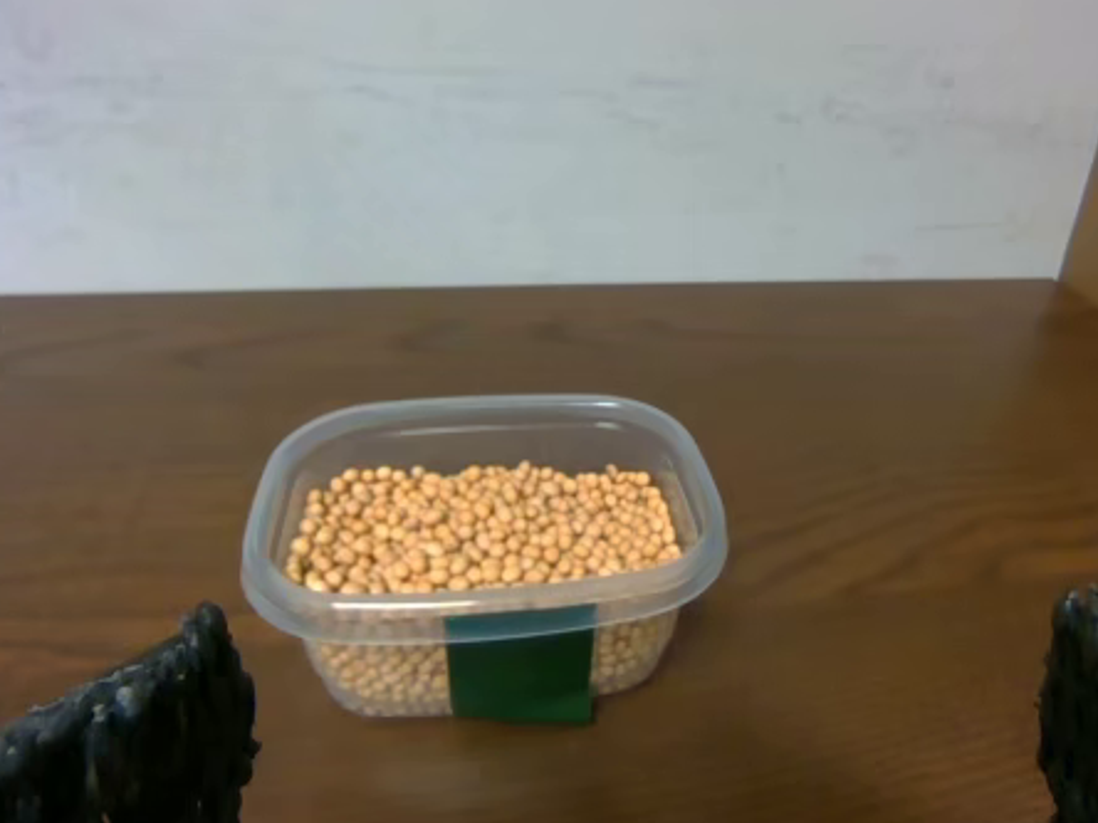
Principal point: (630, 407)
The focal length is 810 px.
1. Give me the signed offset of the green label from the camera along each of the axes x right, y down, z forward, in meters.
(-0.035, 0.083, 0.256)
